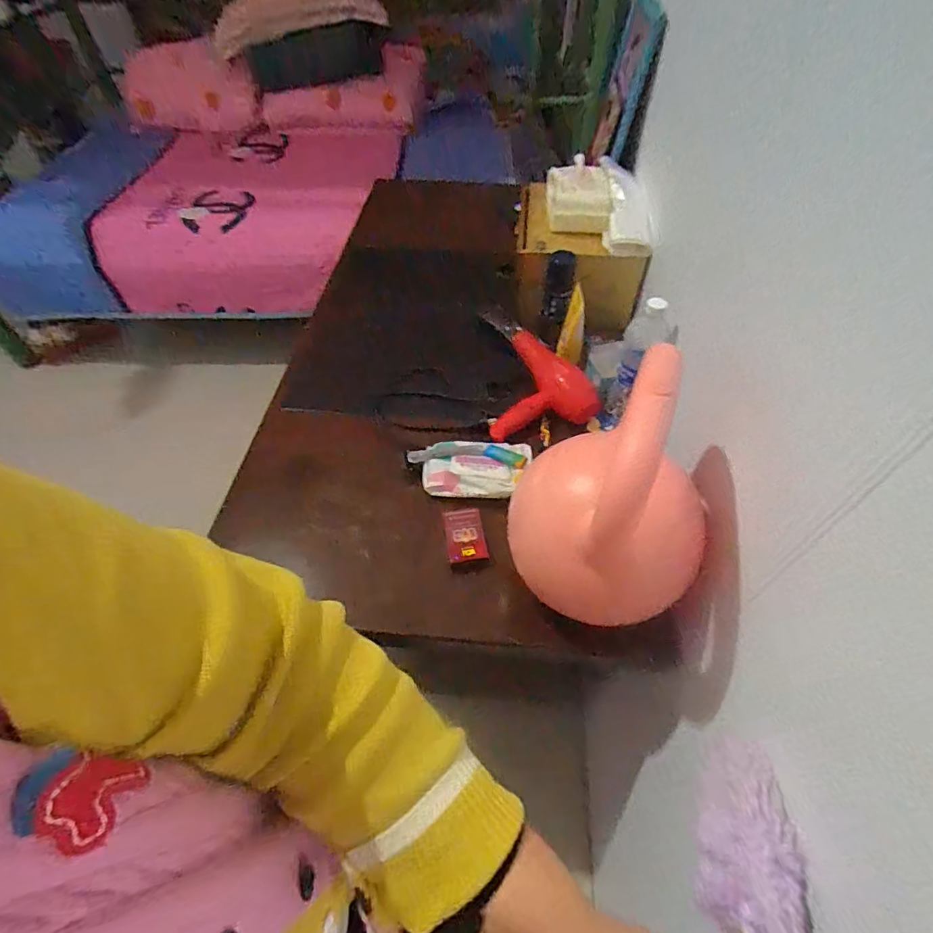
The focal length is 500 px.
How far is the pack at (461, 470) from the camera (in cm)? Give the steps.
Edge pixels: (405, 458), (531, 461)
Physical size ~ 20.9 cm
Apparent size = sqrt((531 - 405)**2 + (461 - 458)**2) = 126 px
Depth = focal length * physical size / apparent size = 500 * 20.9 / 126 = 82.9 cm
